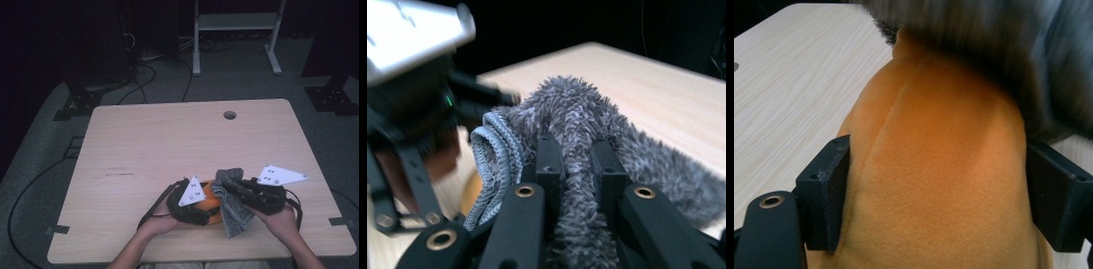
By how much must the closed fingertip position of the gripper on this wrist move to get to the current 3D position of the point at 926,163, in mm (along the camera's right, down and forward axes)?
(-5, 1, -45)

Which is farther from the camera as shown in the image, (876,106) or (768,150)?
(768,150)

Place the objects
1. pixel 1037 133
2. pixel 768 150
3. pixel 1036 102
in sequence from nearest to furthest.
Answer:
1. pixel 1036 102
2. pixel 1037 133
3. pixel 768 150

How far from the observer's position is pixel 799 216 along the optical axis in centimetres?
6.4

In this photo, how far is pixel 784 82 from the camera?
318mm

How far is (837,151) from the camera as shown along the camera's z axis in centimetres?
8.1

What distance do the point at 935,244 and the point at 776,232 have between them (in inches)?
1.48

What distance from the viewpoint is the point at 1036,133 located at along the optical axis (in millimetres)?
113

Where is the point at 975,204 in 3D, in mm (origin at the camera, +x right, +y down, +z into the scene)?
(17, 19, 66)

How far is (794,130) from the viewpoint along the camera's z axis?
253 mm

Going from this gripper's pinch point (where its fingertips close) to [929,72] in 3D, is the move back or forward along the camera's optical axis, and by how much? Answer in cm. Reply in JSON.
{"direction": "back", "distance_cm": 3.2}

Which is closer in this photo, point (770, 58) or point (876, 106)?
point (876, 106)

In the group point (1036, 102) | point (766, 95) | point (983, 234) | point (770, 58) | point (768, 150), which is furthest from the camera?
point (770, 58)

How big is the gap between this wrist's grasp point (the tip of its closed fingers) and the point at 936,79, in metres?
0.042

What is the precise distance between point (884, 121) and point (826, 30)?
39.7cm

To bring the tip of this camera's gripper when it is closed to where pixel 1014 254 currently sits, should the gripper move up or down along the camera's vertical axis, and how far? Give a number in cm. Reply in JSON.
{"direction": "down", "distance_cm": 2.6}

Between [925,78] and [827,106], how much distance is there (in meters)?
0.216

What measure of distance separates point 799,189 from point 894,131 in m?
0.031

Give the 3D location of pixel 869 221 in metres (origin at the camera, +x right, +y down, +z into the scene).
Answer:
(-0.012, 0.024, 0.068)

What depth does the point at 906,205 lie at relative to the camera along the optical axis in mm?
67

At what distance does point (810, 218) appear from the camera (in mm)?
68

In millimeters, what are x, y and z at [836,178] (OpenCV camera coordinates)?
(-23, 13, 73)

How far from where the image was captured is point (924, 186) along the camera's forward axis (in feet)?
0.221

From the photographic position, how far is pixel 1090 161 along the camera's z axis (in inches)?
7.37

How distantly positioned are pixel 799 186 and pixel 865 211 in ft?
0.063

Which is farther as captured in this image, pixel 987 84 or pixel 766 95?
pixel 766 95

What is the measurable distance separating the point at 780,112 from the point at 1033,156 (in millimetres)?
275
